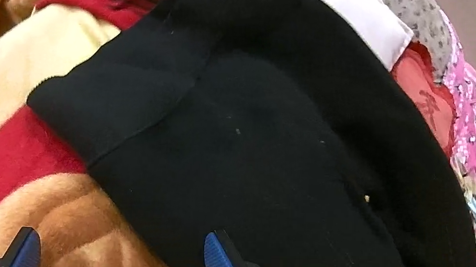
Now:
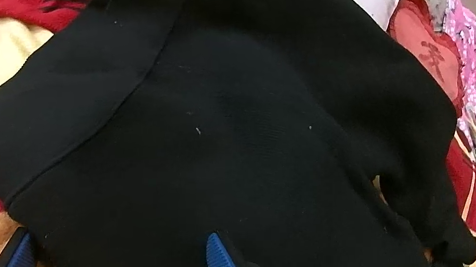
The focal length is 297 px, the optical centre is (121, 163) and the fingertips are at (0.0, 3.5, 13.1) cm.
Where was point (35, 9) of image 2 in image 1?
[104, 5]
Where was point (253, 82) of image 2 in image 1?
[278, 100]
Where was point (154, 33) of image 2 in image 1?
[203, 46]
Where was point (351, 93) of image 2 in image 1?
[353, 122]
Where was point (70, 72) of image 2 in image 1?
[135, 65]
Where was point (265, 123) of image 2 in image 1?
[286, 134]
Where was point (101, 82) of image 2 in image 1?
[164, 79]
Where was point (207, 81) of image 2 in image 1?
[243, 93]
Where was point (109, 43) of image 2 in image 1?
[168, 48]
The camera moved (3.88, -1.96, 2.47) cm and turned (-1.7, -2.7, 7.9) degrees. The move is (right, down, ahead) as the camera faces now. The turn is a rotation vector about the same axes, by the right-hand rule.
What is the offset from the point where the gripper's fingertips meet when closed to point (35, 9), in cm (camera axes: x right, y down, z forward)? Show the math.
Same point in image 1: (104, 5)
Lens distortion: too large to triangulate
Depth ~ 18.6 cm
Right of the camera ~ -6.1 cm
Down from the camera ~ -11.0 cm
From the fingertips = (right, down, depth) - fingertips = (-6.1, -11.0, 18.6) - (0.0, 3.5, 13.1) = (-6.1, -14.5, 5.5) cm
Is that point where the fingertips would close? no
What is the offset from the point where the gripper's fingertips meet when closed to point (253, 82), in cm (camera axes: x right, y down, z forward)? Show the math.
Same point in image 1: (278, 100)
Lens distortion: too large to triangulate
Depth ~ 16.3 cm
Right of the camera ~ 8.0 cm
Down from the camera ~ -4.9 cm
From the fingertips = (right, down, depth) - fingertips = (8.0, -4.9, 16.3) - (0.0, 3.5, 13.1) = (8.0, -8.4, 3.2) cm
Is that point where the fingertips would close? no
